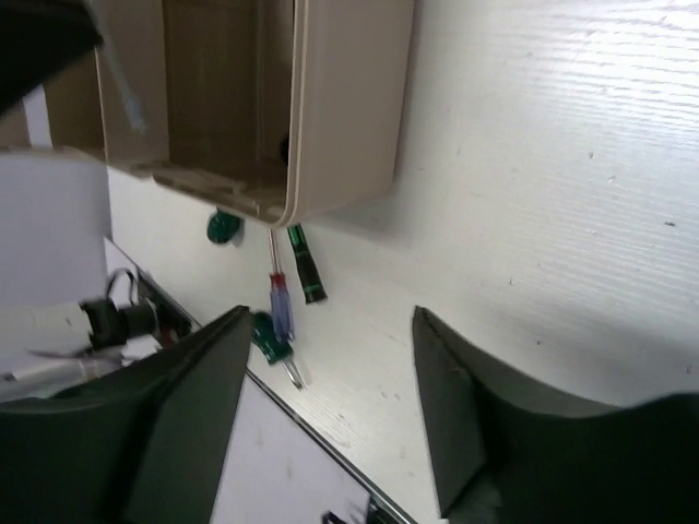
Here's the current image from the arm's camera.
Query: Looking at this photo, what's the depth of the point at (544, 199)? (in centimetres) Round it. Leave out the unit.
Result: 25
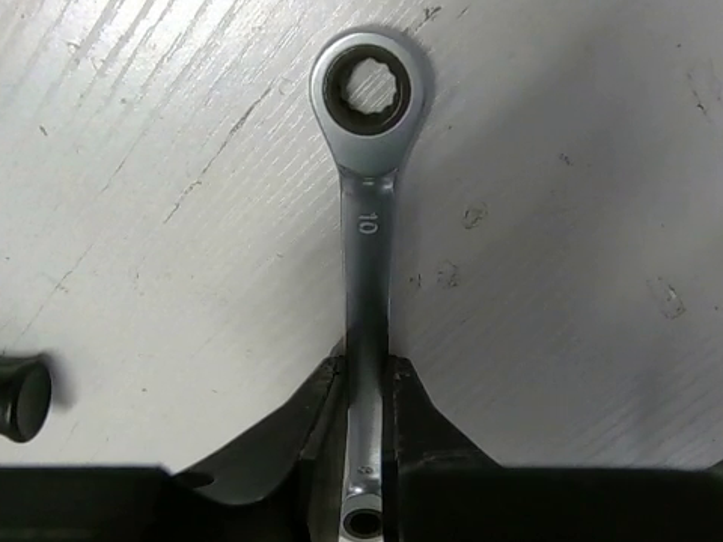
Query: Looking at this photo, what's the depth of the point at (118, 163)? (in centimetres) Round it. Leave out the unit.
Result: 12
